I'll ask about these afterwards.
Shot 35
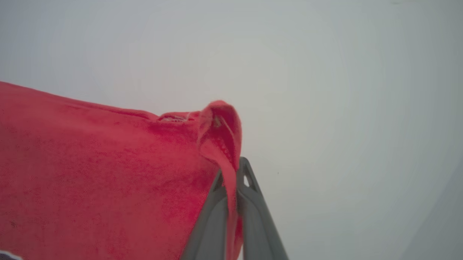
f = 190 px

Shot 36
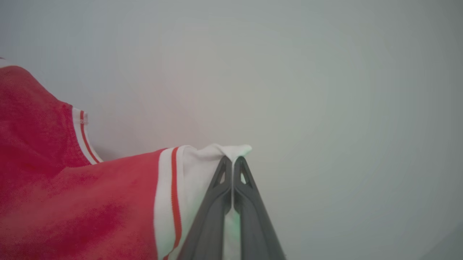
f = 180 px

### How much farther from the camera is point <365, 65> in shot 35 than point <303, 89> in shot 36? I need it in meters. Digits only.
0.058

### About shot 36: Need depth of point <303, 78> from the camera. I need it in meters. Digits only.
0.227

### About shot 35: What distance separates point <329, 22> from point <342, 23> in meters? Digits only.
0.019

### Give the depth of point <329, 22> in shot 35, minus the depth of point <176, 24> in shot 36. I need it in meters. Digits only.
0.047

